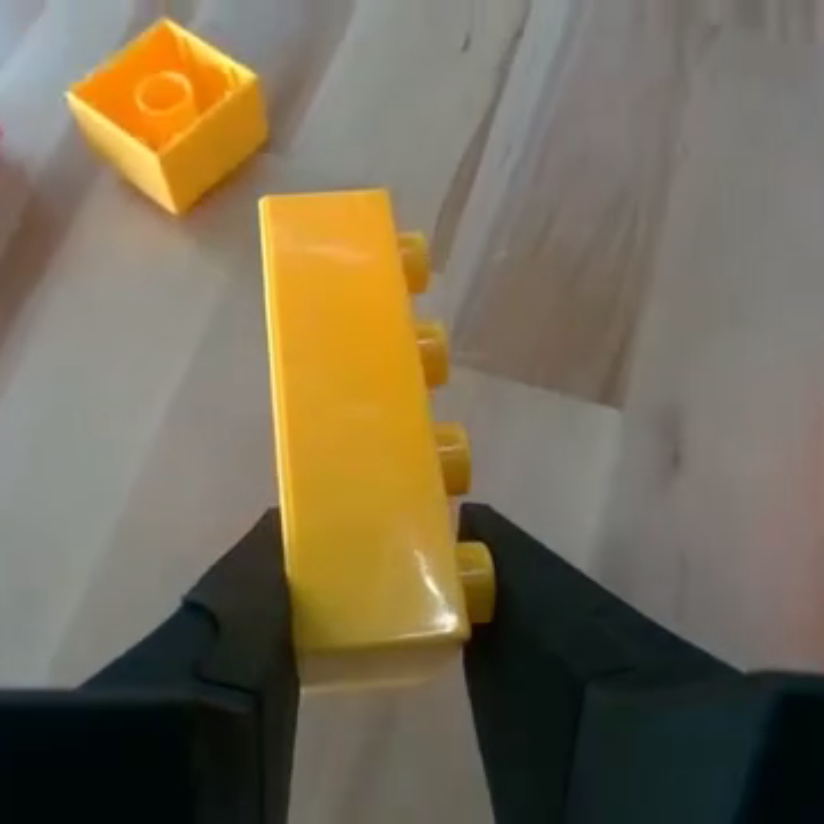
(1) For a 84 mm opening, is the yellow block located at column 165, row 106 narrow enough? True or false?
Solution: True.
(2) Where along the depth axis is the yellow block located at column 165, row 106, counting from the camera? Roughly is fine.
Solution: 18 cm.
